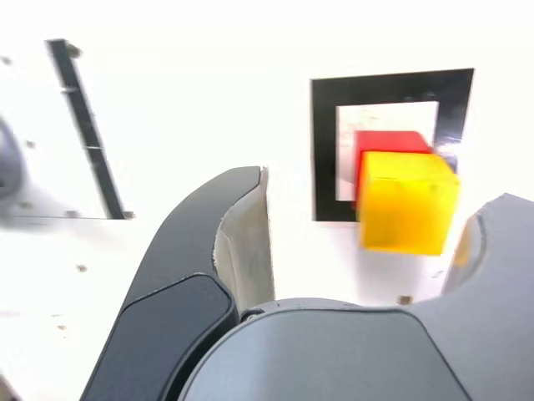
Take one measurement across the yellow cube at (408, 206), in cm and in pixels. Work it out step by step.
True size ≈ 5.3 cm
Opposite edges: (404, 252), (413, 154)
Size in pixels = √((413 - 404)² + (252 - 154)²) = 98 px
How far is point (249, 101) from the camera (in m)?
0.227
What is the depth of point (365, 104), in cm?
21.3
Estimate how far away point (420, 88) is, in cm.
20.2
